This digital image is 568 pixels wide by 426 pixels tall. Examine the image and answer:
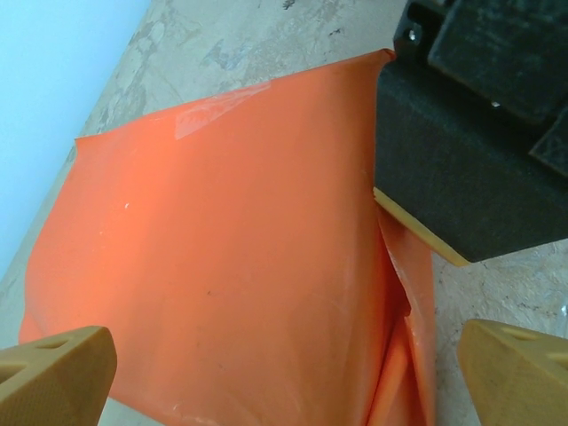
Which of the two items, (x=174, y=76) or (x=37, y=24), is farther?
(x=37, y=24)

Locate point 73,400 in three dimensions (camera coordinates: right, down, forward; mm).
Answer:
(-47, 43, 77)

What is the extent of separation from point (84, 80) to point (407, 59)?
51.4 cm

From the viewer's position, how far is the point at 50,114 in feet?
1.49

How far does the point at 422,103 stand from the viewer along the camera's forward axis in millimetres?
83

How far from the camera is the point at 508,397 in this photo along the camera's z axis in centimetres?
7.5

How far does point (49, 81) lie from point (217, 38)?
0.26m

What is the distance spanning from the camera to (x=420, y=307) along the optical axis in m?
0.13

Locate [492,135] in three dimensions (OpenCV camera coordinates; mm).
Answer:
(46, -16, 75)

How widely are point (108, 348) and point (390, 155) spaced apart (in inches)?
3.69

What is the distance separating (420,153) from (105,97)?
0.45 meters

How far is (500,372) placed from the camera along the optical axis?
77 mm

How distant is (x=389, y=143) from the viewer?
96 mm

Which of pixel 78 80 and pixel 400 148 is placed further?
pixel 78 80

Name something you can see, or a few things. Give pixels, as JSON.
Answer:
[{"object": "glossy strip", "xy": [213, 111]}]

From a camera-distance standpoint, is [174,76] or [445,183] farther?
[174,76]

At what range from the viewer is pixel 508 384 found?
0.07 m

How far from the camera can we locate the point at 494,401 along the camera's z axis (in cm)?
8.0
